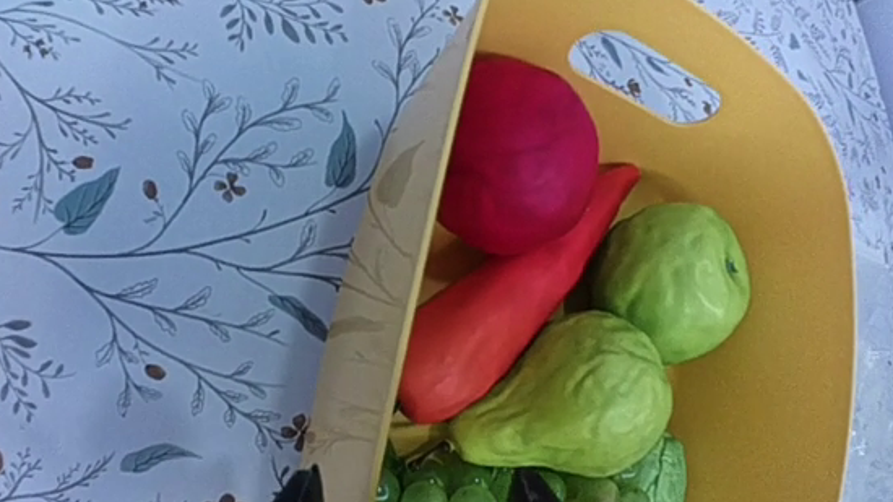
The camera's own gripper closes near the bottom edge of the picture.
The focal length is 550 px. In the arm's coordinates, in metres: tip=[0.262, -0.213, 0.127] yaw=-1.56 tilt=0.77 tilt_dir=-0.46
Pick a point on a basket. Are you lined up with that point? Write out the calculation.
Basket: at (762, 416)
Spot straight below the gripper: (360, 457)
Gap right in the image ≈ 0.201 m
Gap up in the image ≈ -0.016 m (measured in the arm's xy plane; from this camera angle, the point appears above the landing spot)
Image right, in the arm's axes = (cos(yaw), sin(yaw)) = (cos(-1.56), sin(-1.56)) = (0.011, -1.000)
Image up, in the arm's axes = (-sin(yaw), cos(yaw)) = (1.000, 0.011)
Move = gap right × image right + gap up × image up = 0.201 × (0.011, -1.000) + (-0.016) × (1.000, 0.011) = (-0.014, -0.201) m
New position = tip + move = (0.262, -0.213) + (-0.014, -0.201) = (0.248, -0.414) m
Length of the move = √((-0.014)² + (-0.201)²) = 0.201 m
Lined up (within 0.02 m)? 0.201 ≥ 0.02, so no
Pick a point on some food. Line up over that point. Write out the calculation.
Food: at (671, 273)
Spot straight below the gripper: (360, 457)
Gap right in the image ≈ 0.144 m
Gap up in the image ≈ 0.052 m
Image right, in the arm's axes = (cos(yaw), sin(yaw)) = (cos(-1.56), sin(-1.56)) = (0.011, -1.000)
Image up, in the arm's axes = (-sin(yaw), cos(yaw)) = (1.000, 0.011)
Move = gap right × image right + gap up × image up = 0.144 × (0.011, -1.000) + 0.052 × (1.000, 0.011) = (0.054, -0.143) m
New position = tip + move = (0.262, -0.213) + (0.054, -0.143) = (0.316, -0.356) m
Length of the move = √(0.054² + (-0.143)²) = 0.153 m
Lined up before the move (within 0.02 m)? 0.153 ≥ 0.02, so no
